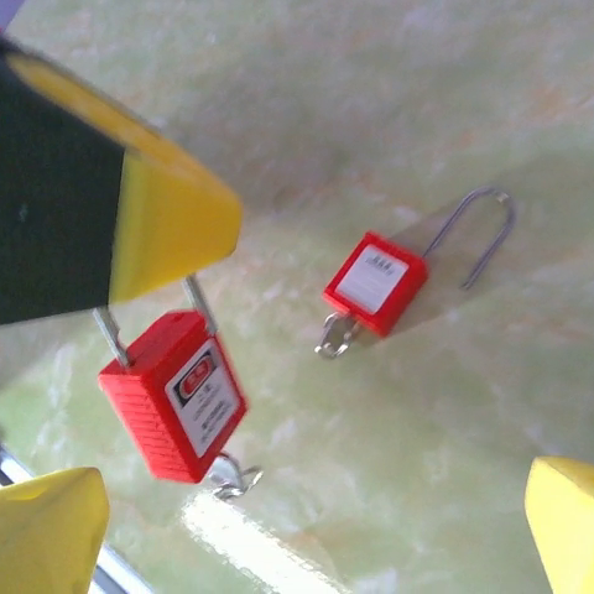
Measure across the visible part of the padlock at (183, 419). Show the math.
True size ≈ 5.2 cm
Opposite edges: (147, 329), (206, 475)
Size in the image = √((206 − 147)² + (475 − 329)²) = 157 px
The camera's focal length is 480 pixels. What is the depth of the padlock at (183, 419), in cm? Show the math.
Depth = focal length × true size / size in the image = 480 × 5.2 / 157 = 15.9 cm
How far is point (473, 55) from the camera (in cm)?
30.4
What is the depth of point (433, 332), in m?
0.257
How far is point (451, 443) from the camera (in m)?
0.236
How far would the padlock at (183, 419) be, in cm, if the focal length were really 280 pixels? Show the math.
Depth = focal length × true size / size in the image = 280 × 5.2 / 157 = 9.3 cm
